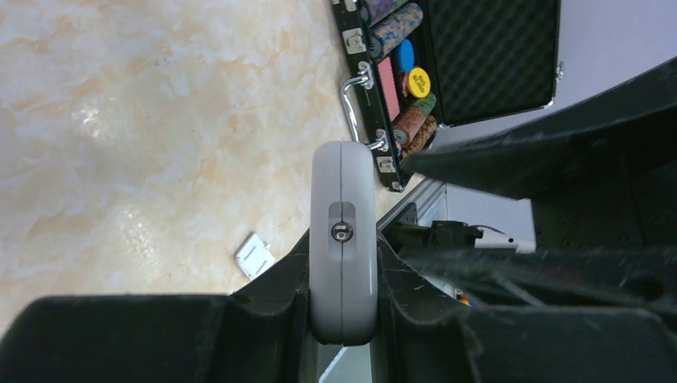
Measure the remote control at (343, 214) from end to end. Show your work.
Real size ≈ 5.1 cm
Edges: (343, 141), (343, 345)
Size in pixels = 345 - 141 = 204 px
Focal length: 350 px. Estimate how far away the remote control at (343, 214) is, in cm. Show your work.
Depth = focal length · real size / size in pixels = 350 · 5.1 / 204 = 8.7 cm
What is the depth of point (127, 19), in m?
0.229
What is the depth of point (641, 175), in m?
0.135
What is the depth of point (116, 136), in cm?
22.9
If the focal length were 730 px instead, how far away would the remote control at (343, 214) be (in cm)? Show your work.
Depth = focal length · real size / size in pixels = 730 · 5.1 / 204 = 18.2 cm
